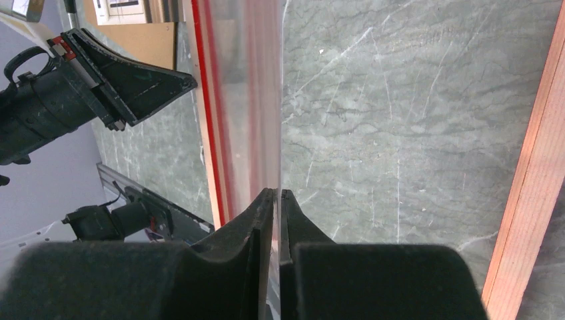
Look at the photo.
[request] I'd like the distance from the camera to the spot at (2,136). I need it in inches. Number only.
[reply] 10.4
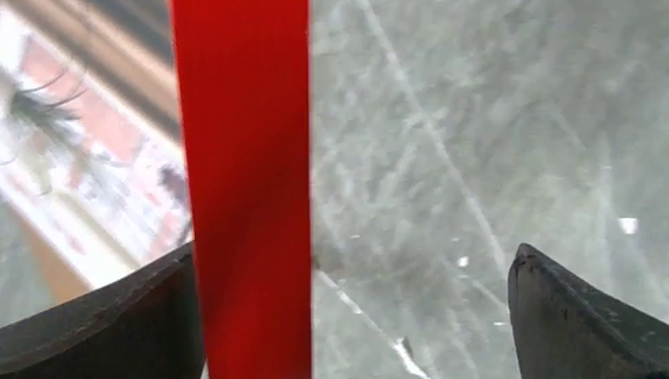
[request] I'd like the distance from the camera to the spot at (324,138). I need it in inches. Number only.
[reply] 17.0
